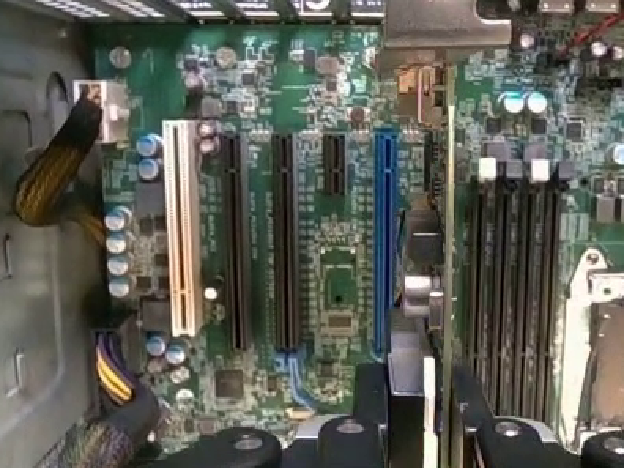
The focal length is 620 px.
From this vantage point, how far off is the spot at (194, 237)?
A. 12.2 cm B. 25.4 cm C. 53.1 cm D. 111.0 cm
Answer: B. 25.4 cm
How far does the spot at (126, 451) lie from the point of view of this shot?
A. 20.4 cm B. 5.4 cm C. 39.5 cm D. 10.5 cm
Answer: A. 20.4 cm
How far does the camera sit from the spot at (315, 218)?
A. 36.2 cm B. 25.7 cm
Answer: B. 25.7 cm
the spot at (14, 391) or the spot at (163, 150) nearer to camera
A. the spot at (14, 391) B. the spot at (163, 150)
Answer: A. the spot at (14, 391)
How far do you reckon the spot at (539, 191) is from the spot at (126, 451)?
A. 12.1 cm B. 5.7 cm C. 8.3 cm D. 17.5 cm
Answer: D. 17.5 cm
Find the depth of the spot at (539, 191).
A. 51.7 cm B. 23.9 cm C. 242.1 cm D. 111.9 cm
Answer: B. 23.9 cm
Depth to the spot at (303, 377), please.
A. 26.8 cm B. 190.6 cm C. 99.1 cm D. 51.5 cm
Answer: A. 26.8 cm
